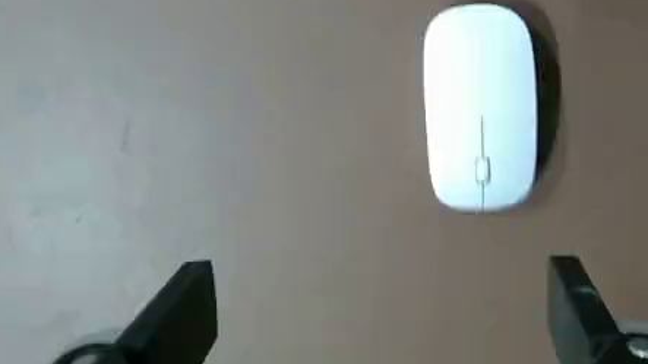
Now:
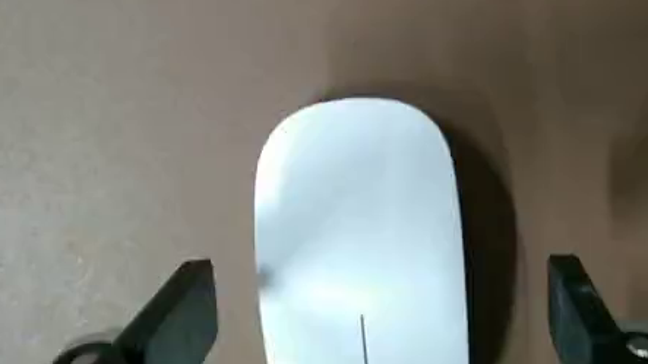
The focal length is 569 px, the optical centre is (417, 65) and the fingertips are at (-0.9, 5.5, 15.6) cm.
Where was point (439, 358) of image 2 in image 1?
[521, 146]
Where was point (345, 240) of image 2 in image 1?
[471, 80]
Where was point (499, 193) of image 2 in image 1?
[553, 63]
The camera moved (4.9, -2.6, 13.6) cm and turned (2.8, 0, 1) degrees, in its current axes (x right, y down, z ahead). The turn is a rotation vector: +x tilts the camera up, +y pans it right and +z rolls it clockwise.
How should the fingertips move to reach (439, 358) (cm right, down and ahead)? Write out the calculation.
Match in image 1: (521, 146)
Lens distortion: small
Without the rotation = (521, 146) rotated by (-2.8, 0, -1) degrees = (523, 173)
Parallax in y = 173 - 358 = -185 px
Pixels from centre = 173 - 65 = 108 px
Depth = (focal length * move down - pixels from centre * move ahead) / parallax = (569 * (-2.6) - 108 * 13.6) / (-185) = (-1479.4 - 1468.8) / (-185) = -2948.2 / (-185) = 15.9 cm
Right of the camera = (x - centre x) * depth / focal length = (439 - 417) * 15.9 / 569 = 0.6 cm
Down from the camera = (y - centre y) * depth / focal length = (358 - 65) * 15.9 / 569 = 8.2 cm
From the fingertips = (right, down, depth) - fingertips = (0.6, 8.2, 15.9) - (-0.9, 5.5, 15.6) = (1.5, 2.7, 0.3) cm
Between the fingers? no
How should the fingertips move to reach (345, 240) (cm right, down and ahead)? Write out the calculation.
Match in image 1: (471, 80)
Lens distortion: small
Without the rotation = (471, 80) rotated by (-2.8, 0, -1) degrees = (472, 107)
Parallax in y = 107 - 240 = -133 px
Pixels from centre = 107 - 65 = 42 px
Depth = (focal length * move down - pixels from centre * move ahead) / parallax = (569 * (-2.6) - 42 * 13.6) / (-133) = (-1479.4 - 571.2) / (-133) = -2050.6 / (-133) = 15.4 cm
Right of the camera = (x - centre x) * depth / focal length = (345 - 417) * 15.4 / 569 = -1.9 cm
Down from the camera = (y - centre y) * depth / focal length = (240 - 65) * 15.4 / 569 = 4.7 cm
From the fingertips = (right, down, depth) - fingertips = (-1.9, 4.7, 15.4) - (-0.9, 5.5, 15.6) = (-1.0, -0.8, -0.2) cm
Between the fingers? yes
